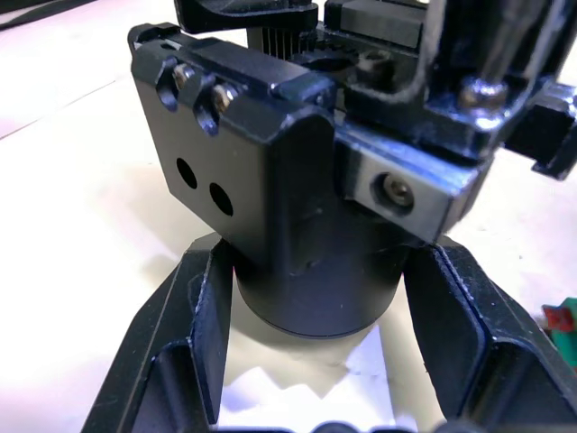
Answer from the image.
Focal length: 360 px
Which has the larger distance to the camera, the point at (84, 292) or the point at (160, 324)?
[A] the point at (160, 324)
[B] the point at (84, 292)
Answer: [B] the point at (84, 292)
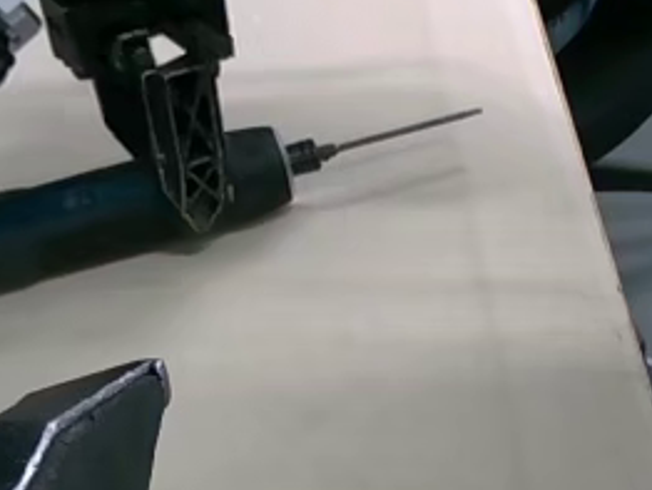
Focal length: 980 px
Which has the larger distance to the camera, the point at (521, 143) or the point at (638, 414)?
[A] the point at (638, 414)
[B] the point at (521, 143)
Answer: [B] the point at (521, 143)
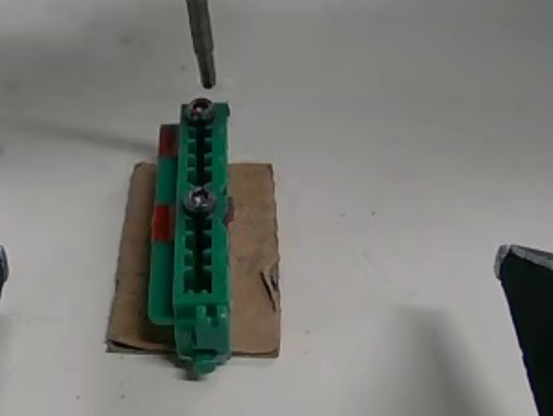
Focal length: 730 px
Which has the larger distance to the camera, the point at (145, 73) or the point at (208, 116)?
[A] the point at (145, 73)
[B] the point at (208, 116)
Answer: [A] the point at (145, 73)
